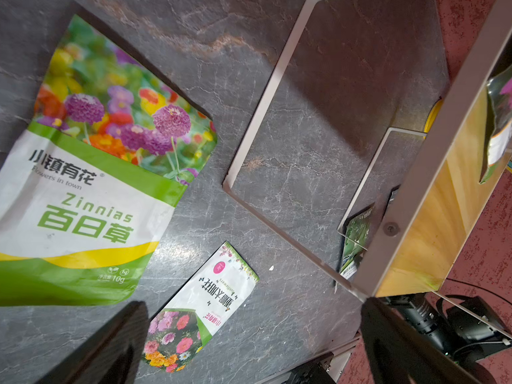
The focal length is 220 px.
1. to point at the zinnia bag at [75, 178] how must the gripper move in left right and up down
4.7 in to the left and 0.9 in up, then it's aligned.
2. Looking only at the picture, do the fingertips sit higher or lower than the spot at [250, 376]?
The fingertips are higher in the picture.
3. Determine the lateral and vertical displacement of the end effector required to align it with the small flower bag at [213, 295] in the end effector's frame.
To line the gripper up with the small flower bag at [213, 295] in its own frame, it should move 2.0 in to the left and 6.1 in down.
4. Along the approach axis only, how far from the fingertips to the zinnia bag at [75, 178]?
Roughly 2.9 in ahead of the tips.
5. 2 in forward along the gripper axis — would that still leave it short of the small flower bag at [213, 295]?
yes
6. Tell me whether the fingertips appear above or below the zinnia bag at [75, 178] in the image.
In the image, the fingertips are below the zinnia bag at [75, 178].
